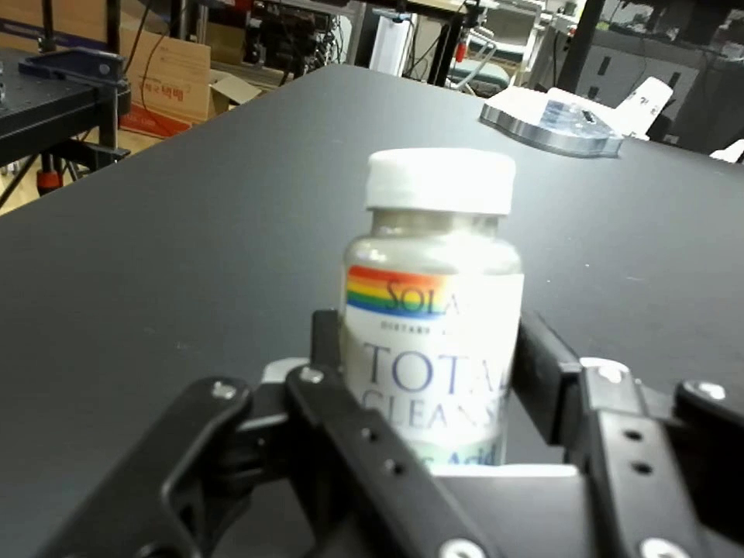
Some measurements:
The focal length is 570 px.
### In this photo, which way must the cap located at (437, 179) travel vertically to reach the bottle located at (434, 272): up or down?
down

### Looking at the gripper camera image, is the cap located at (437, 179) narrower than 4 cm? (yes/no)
yes

